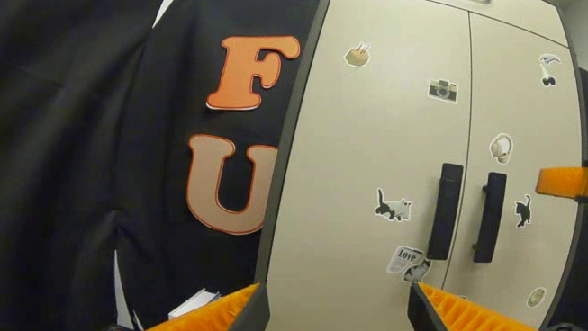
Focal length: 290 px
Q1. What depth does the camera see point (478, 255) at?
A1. about 32.1 cm

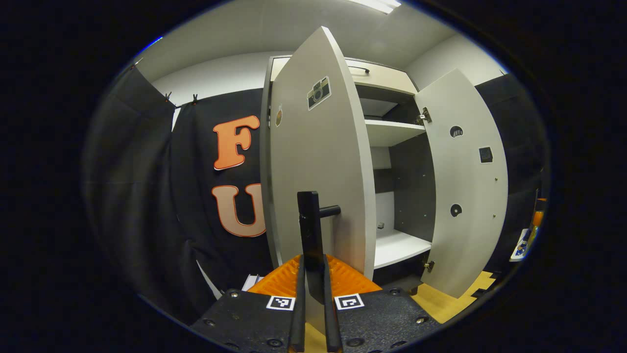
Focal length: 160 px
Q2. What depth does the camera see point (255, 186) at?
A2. about 60.8 cm

